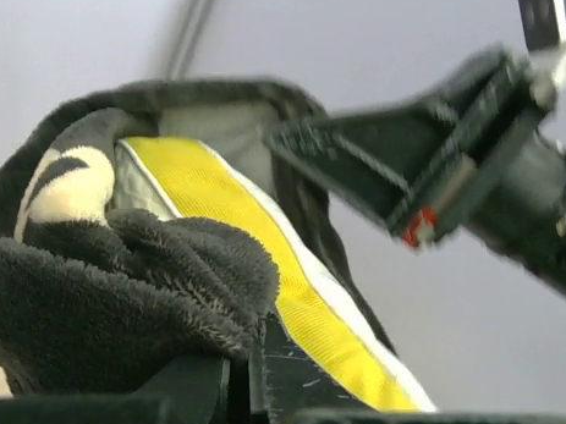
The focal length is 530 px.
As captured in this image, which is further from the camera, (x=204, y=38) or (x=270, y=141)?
(x=204, y=38)

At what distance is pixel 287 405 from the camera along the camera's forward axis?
7.6 centimetres

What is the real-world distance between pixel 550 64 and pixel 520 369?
25.62 inches

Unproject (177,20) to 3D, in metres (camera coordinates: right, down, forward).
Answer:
(-0.167, -0.301, 0.833)

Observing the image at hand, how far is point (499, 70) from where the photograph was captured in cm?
25.1

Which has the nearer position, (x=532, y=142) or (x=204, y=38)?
(x=532, y=142)

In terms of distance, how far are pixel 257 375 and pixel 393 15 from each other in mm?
695

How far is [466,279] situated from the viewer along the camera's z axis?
78.6 cm

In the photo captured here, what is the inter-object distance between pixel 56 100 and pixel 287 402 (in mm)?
724

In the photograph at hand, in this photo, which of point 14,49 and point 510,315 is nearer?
point 14,49

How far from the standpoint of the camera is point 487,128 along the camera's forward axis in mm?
252

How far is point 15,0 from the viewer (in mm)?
560

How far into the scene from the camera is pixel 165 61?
0.875m

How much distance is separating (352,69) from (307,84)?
0.073 meters

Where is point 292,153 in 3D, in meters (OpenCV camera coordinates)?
(0.004, -0.029, 0.271)

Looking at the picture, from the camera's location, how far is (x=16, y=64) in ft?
2.006

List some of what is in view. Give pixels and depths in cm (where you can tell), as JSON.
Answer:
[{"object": "pillowcase", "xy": [84, 299], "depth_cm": 9.4}, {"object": "yellow band", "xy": [256, 225]}]

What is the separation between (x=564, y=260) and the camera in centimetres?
26.7
